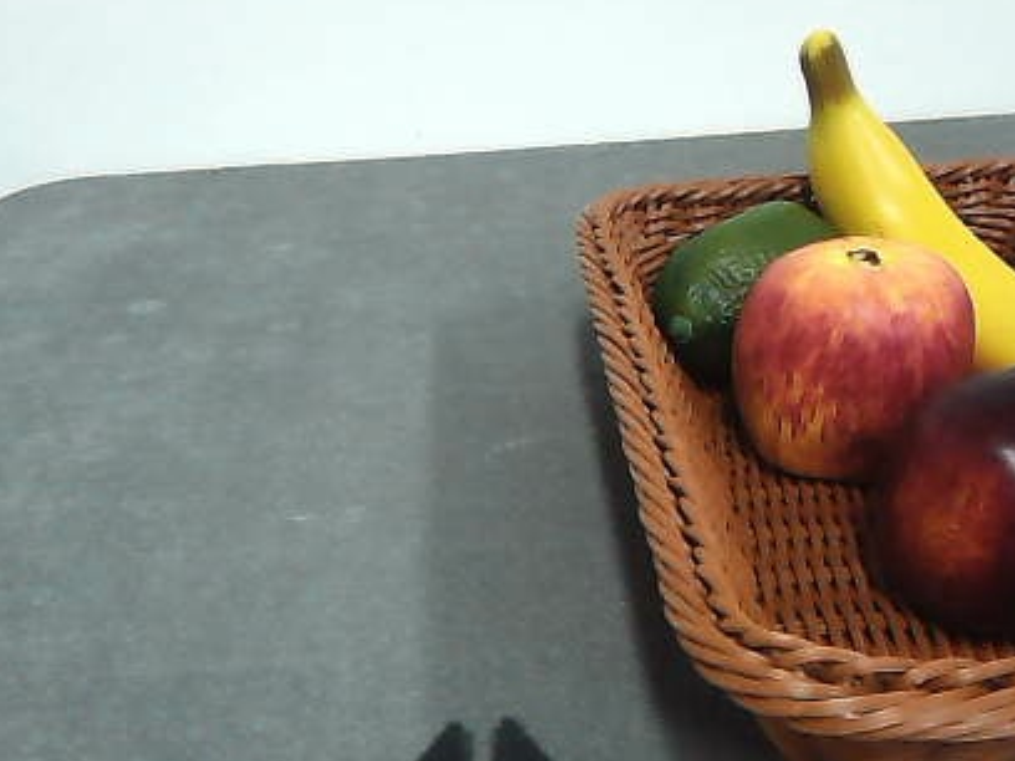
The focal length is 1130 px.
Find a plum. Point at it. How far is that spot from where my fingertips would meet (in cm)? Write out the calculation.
Where the fingertips would meet: at (493, 755), depth ~ 12.3 cm
Plum: at (1008, 501), depth ~ 25.7 cm
Forward = object depth - fingertip depth = 25.7 - 12.3 = 13.4 cm
Right of the fingertips ~ 11.8 cm
Down from the fingertips ~ -2.6 cm
Distance = sqrt(forward**2 + right**2 + down**2) = sqrt(13.4**2 + 11.8**2 + (-2.6)**2) = 18.0 cm
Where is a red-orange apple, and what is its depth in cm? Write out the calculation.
Pixel: (854, 327)
Edge pixels: (854, 237), (854, 478)
Size in the image = 478 - 237 = 241 px
Physical size ~ 7.2 cm
Depth = focal length * physical size / size in the image = 1130 * 7.2 / 241 = 33.8 cm
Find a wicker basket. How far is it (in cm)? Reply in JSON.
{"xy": [899, 717], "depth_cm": 20.5}
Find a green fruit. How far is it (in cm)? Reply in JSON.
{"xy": [710, 272], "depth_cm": 38.6}
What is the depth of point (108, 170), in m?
0.696
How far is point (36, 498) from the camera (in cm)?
39.1
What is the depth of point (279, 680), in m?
0.307
